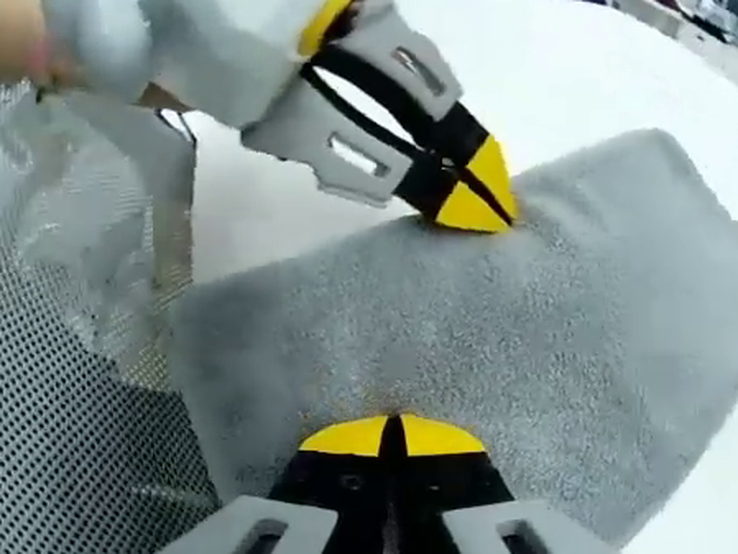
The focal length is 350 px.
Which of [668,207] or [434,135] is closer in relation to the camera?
[434,135]

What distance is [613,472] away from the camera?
3.74 inches

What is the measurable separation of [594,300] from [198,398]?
17.5cm

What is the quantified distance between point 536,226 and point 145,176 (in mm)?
243

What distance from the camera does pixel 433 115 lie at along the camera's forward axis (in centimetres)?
13.0

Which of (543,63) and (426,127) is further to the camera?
(543,63)

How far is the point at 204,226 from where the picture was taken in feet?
0.636

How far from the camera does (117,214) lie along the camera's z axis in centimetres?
16.5

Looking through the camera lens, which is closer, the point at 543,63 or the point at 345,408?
the point at 345,408

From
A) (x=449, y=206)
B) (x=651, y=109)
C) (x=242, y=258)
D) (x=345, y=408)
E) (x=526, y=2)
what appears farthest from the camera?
(x=526, y=2)

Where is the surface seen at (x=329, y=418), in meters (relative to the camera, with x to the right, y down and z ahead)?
(-0.015, 0.051, 0.118)

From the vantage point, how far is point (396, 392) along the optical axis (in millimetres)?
123

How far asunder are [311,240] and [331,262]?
3.7 cm

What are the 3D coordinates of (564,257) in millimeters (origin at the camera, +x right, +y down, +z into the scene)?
(93, -9, 147)

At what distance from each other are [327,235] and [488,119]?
0.158 meters

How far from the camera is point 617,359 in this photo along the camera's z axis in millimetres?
118

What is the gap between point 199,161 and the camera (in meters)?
0.234

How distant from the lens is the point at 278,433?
0.118 m

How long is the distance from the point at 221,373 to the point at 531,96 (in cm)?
31.5

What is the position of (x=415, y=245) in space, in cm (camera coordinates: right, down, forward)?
(2.1, -1.4, 15.5)

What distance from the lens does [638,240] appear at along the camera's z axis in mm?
150

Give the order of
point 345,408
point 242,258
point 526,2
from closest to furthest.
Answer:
point 345,408 < point 242,258 < point 526,2

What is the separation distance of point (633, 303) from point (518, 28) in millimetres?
469
